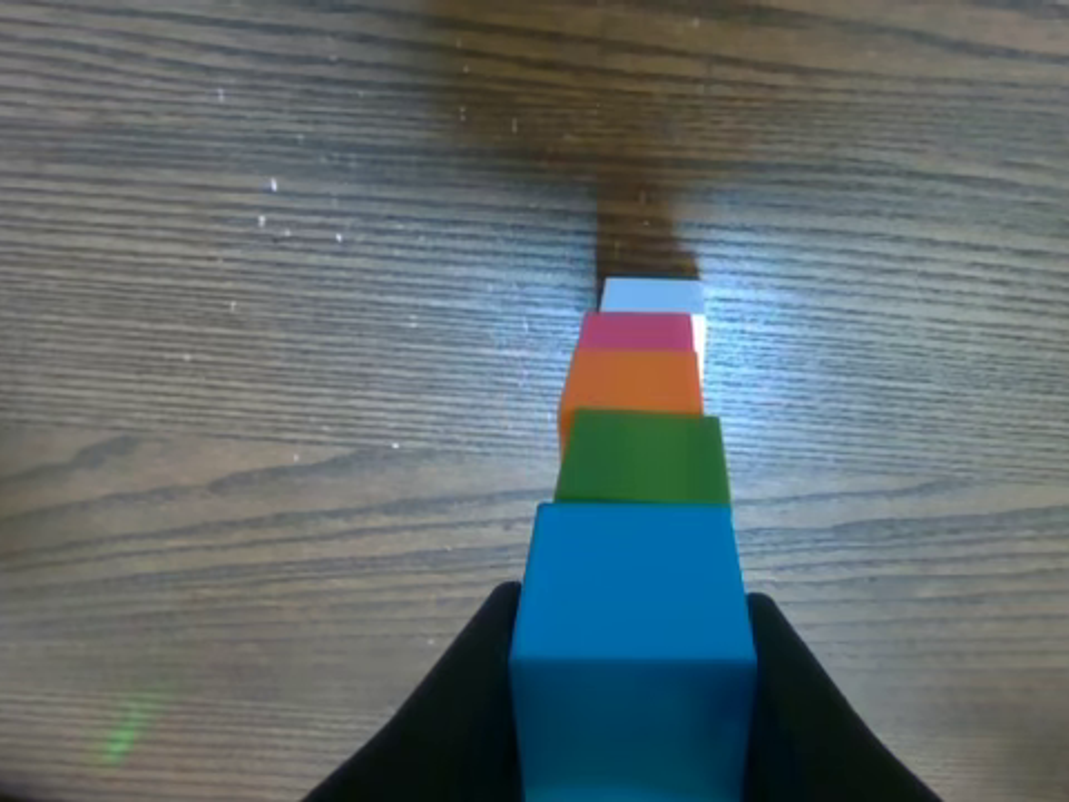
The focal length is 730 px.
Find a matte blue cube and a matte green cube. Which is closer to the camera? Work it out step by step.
Matte blue cube: pixel (635, 653), depth ≈ 7.5 cm
Matte green cube: pixel (644, 455), depth ≈ 10.8 cm
Depths: 7.5 < 10.8
Closer to the camera: matte blue cube
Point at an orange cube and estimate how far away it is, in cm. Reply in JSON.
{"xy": [620, 379], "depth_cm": 12.9}
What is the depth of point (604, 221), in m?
0.190
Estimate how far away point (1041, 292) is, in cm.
19.5
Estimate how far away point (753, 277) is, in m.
0.196
